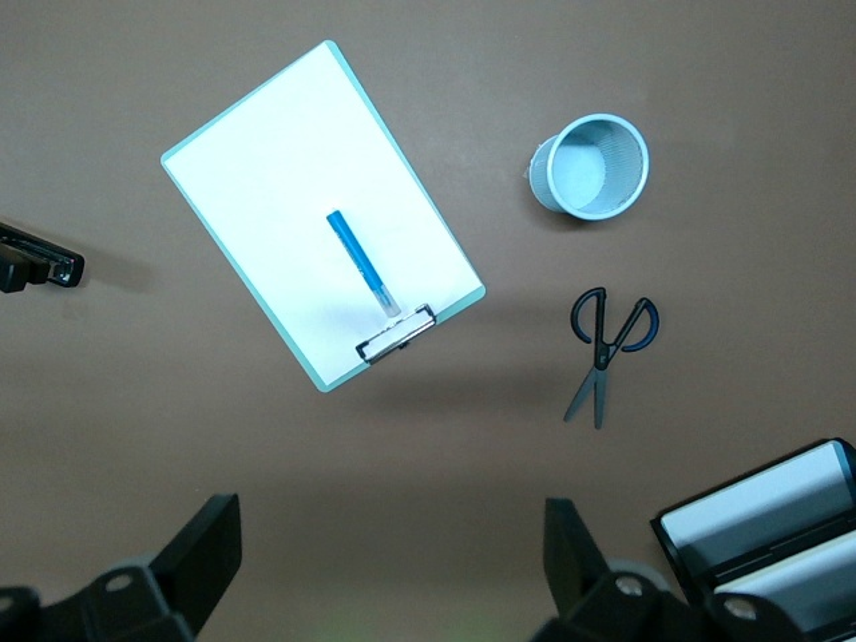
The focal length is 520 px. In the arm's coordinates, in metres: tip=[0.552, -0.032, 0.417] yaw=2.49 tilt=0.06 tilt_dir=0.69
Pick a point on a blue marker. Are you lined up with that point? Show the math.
Blue marker: pixel (361, 264)
Spot straight below the gripper: (422, 313)
Gap right in the image ≈ -0.064 m
Gap up in the image ≈ 0.056 m
Image right, in the arm's axes = (cos(yaw), sin(yaw)) = (cos(2.49), sin(2.49)) = (-0.795, 0.606)
Image up, in the arm's axes = (-sin(yaw), cos(yaw)) = (-0.606, -0.795)
Move = gap right * image right + gap up * image up = -0.064 * (-0.795, 0.606) + 0.056 * (-0.606, -0.795) = (0.017, -0.083) m
New position = tip + move = (0.552, -0.032) + (0.017, -0.083) = (0.569, -0.115) m
Distance to move = sqrt(0.017^2 + (-0.083)^2) = 0.085 m
Lined up (within 0.02 m)? 0.085 >= 0.02, so no
